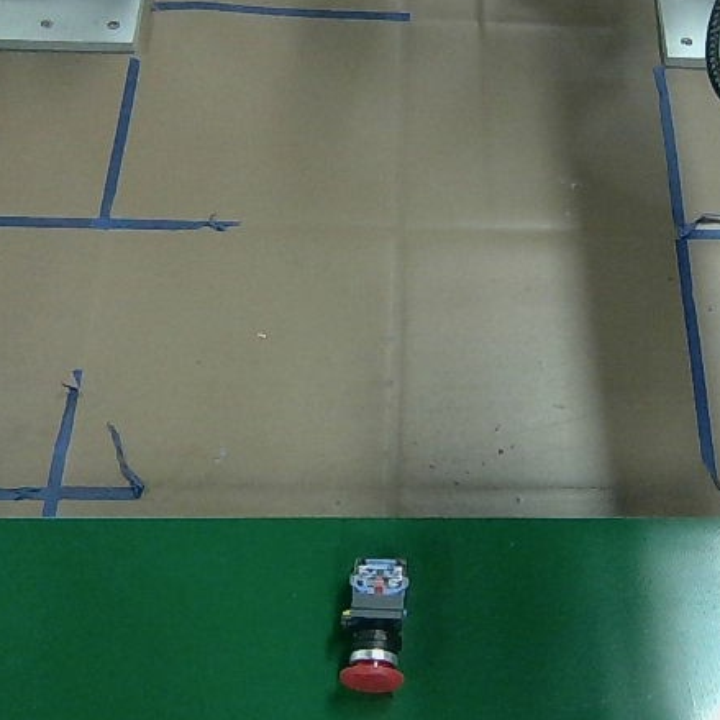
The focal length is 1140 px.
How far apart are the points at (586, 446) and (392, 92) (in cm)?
38.4
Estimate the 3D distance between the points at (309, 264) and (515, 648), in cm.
37.5
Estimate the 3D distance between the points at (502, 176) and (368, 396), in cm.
24.2
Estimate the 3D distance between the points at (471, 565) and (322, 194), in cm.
38.0
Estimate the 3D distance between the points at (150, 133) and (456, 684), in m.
0.567
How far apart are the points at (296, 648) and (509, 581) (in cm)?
14.4
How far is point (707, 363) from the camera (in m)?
0.928
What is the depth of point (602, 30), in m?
1.096
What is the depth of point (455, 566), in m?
0.762
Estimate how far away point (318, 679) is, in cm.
71.9
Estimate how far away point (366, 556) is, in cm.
75.5
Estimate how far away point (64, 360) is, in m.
0.899
